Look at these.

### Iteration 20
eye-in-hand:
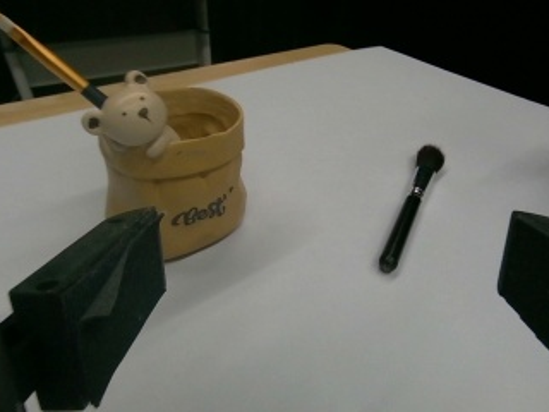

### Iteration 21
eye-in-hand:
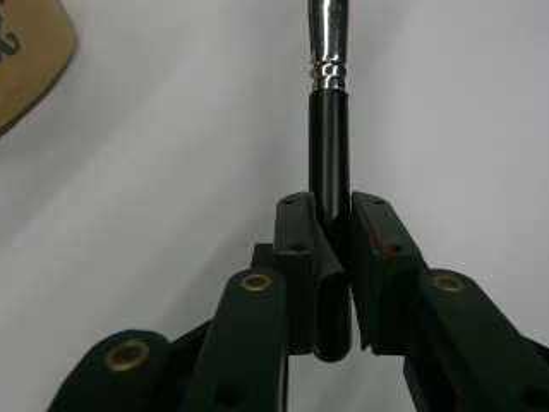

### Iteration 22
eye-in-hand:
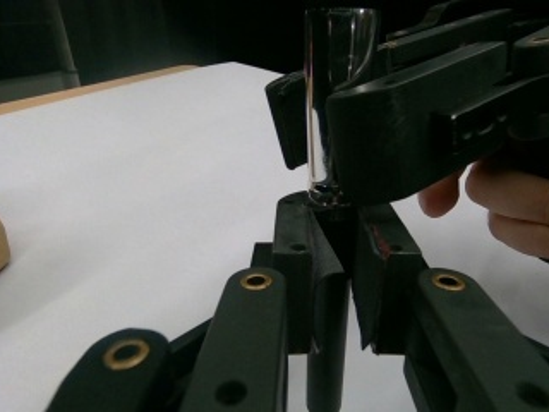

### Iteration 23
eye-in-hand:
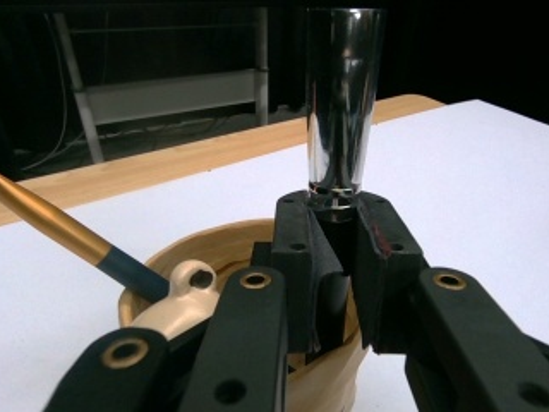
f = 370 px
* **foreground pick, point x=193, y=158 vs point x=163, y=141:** point x=193, y=158
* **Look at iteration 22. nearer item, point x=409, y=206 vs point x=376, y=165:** point x=376, y=165
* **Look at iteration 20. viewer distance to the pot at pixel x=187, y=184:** 7.7 inches
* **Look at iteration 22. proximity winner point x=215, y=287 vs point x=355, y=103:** point x=355, y=103
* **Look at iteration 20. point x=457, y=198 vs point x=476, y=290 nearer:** point x=476, y=290
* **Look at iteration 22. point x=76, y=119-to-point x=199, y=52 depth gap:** 43.1 inches
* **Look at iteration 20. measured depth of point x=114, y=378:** 6.7 inches
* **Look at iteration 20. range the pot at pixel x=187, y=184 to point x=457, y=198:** 8.4 inches
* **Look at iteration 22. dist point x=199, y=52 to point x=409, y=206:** 55.1 inches
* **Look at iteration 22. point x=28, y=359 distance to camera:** 6.2 inches
